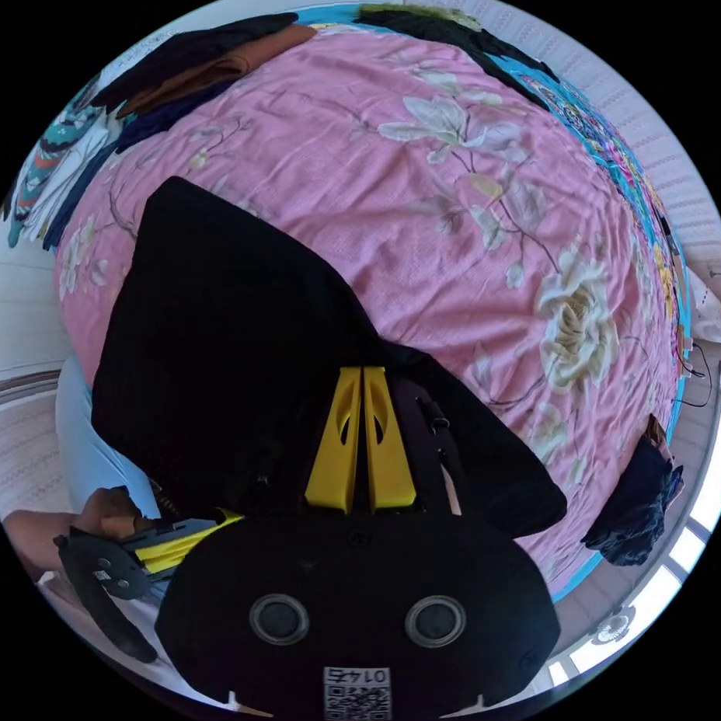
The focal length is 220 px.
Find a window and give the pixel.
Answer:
[677, 545]

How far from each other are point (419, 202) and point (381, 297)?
116mm

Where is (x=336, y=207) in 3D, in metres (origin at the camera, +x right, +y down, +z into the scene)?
(-0.024, -0.154, 0.186)

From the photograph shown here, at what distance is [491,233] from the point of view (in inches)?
7.65

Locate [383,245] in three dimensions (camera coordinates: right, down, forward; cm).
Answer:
(2.2, -11.0, 19.1)

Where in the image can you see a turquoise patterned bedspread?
(607, 157)

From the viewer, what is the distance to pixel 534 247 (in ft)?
0.65

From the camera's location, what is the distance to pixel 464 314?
0.668 feet

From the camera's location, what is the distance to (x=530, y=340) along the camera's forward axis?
20.5 cm

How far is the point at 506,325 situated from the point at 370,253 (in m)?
0.16

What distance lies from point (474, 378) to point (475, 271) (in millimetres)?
113

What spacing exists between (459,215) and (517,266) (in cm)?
8.9

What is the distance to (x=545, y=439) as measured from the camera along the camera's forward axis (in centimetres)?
20.9

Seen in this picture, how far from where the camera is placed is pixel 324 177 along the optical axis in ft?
0.59

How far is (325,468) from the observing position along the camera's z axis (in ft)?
0.21

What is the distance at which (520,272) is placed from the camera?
20.1 cm

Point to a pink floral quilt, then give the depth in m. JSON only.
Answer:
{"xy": [452, 180], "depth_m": 0.185}
